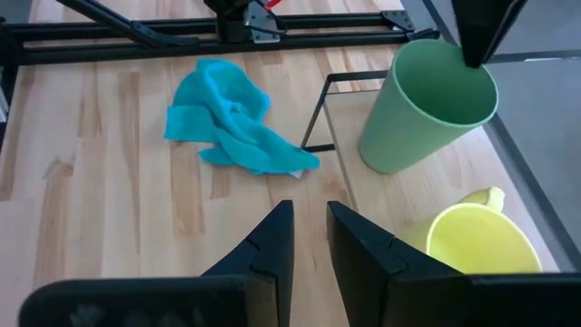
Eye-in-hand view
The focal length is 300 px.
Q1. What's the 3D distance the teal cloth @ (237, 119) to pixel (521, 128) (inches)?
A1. Roughly 77 inches

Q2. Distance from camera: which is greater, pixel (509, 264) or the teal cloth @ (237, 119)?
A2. The teal cloth @ (237, 119)

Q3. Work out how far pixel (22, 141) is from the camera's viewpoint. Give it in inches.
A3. Roughly 17 inches

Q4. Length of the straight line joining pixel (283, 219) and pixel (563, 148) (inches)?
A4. Roughly 90 inches

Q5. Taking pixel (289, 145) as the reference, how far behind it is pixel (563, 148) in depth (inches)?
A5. Roughly 49 inches

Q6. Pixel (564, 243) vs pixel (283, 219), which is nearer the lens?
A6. Pixel (283, 219)

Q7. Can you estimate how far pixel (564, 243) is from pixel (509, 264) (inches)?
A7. Roughly 65 inches

